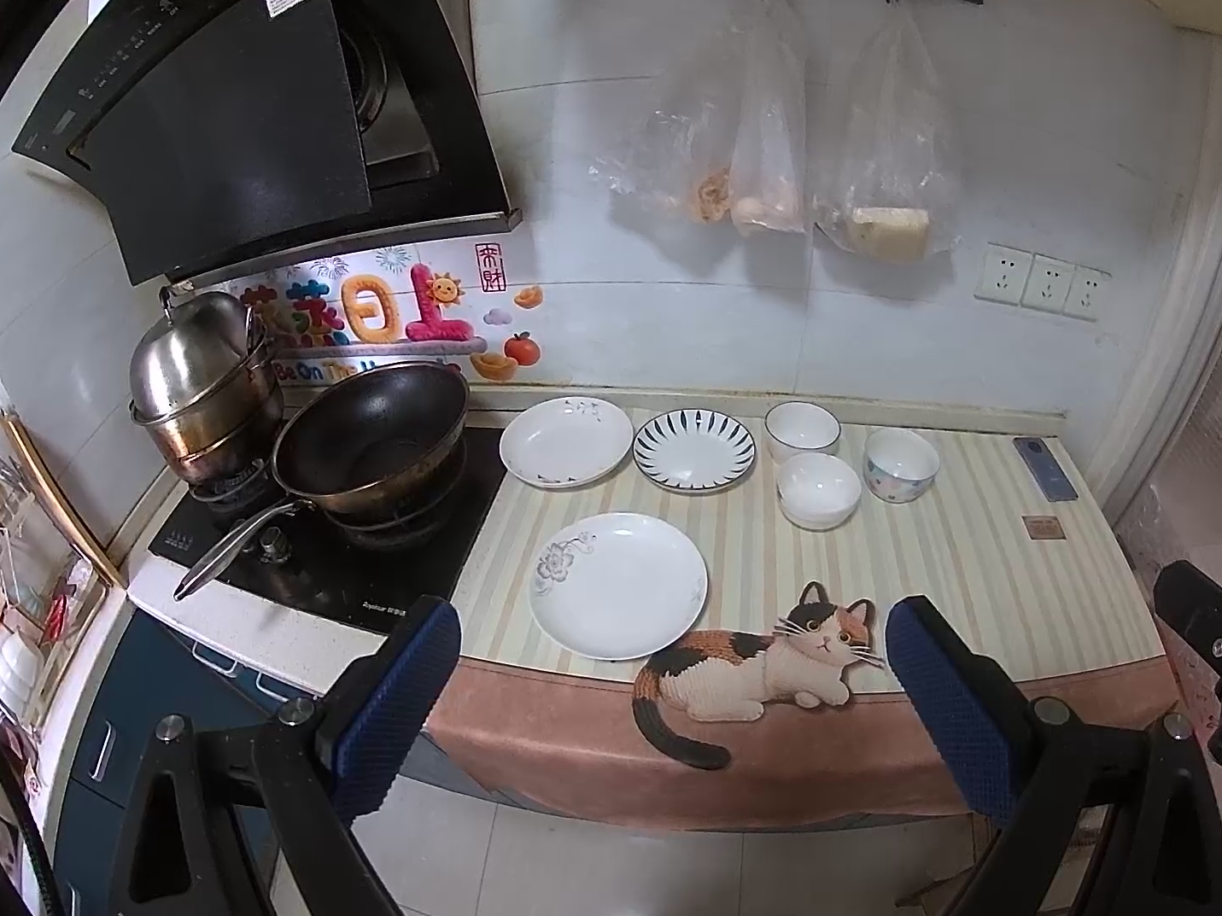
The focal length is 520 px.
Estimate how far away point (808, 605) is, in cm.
57.9
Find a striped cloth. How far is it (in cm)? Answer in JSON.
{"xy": [967, 551], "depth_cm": 62.2}
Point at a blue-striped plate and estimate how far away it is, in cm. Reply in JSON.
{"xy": [695, 450], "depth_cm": 79.1}
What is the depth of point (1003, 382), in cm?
75.7
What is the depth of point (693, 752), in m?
0.451
